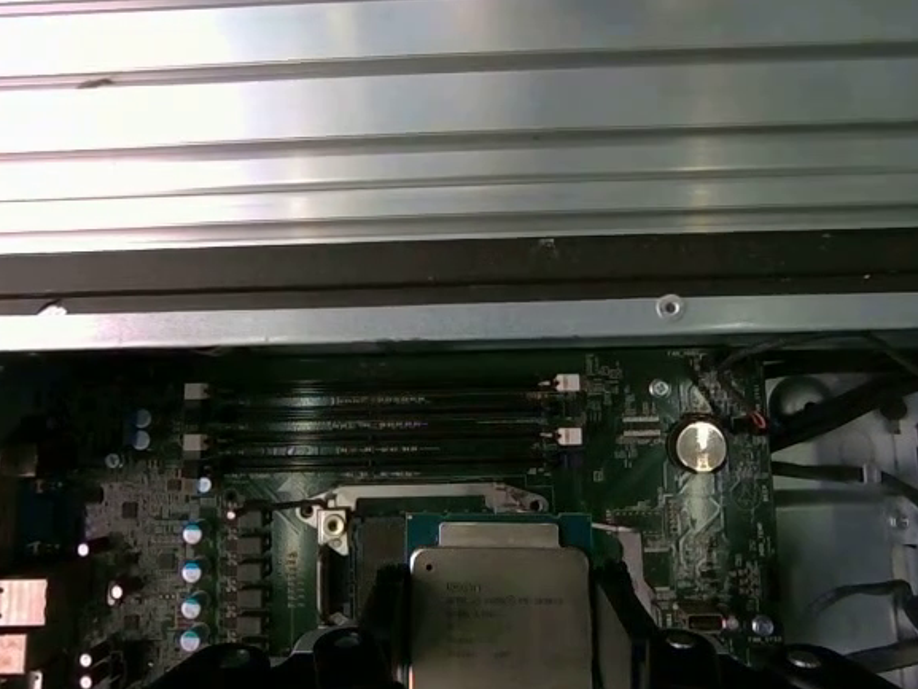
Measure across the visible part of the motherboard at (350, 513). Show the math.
Actual size ≈ 30.6 cm
Edge pixels: (15, 531), (771, 491)
Size in pixels = √((771 - 15)² + (531 - 491)²) = 757 px
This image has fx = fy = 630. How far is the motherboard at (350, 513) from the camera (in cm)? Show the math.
Distance = focal length · actual size / size in pixels = 630 · 30.6 / 757 = 25.5 cm
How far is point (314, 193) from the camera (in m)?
0.304
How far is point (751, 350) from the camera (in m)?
0.253
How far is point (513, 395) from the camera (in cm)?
26.0
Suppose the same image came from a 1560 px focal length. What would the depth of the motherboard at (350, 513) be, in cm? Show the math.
Distance = focal length · actual size / size in pixels = 1560 · 30.6 / 757 = 63.1 cm
